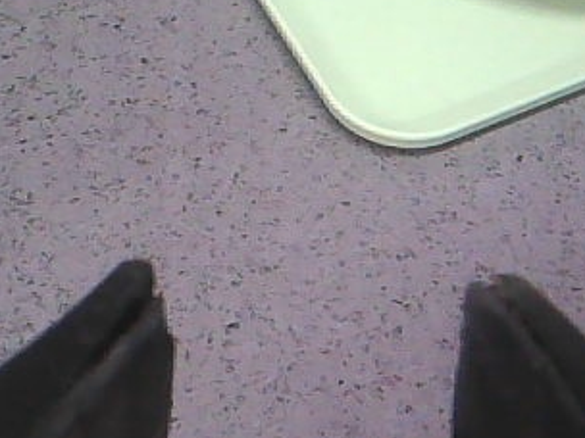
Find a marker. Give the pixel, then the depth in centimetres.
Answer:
The camera can't see the marker from here.
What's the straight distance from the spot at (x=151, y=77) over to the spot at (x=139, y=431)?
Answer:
Just about 27.4 cm.
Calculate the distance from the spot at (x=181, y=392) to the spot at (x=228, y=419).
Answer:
1.6 cm
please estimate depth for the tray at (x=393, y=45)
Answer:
The depth is 37.6 cm.
